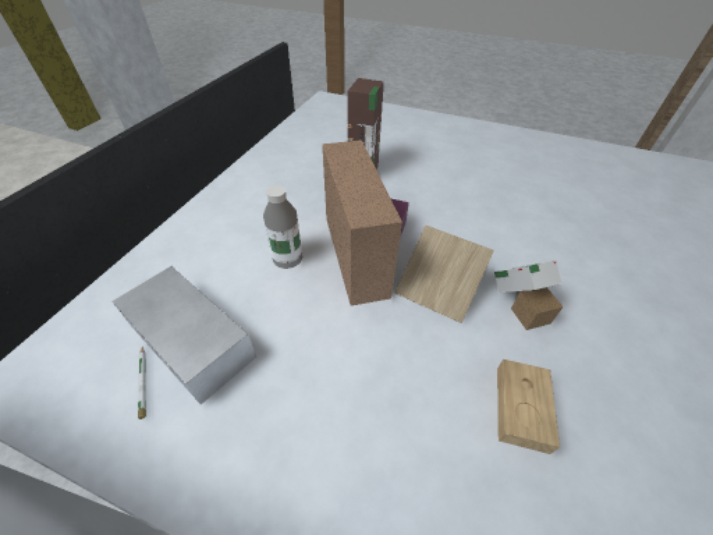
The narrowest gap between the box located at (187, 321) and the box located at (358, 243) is 6.7 inches.
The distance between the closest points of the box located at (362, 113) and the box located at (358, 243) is 5.0 inches.
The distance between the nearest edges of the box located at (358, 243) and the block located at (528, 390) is 7.7 inches.
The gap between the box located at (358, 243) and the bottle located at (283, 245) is 2.5 inches.
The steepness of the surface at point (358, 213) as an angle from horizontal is 0 degrees.
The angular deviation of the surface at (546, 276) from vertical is 52 degrees.
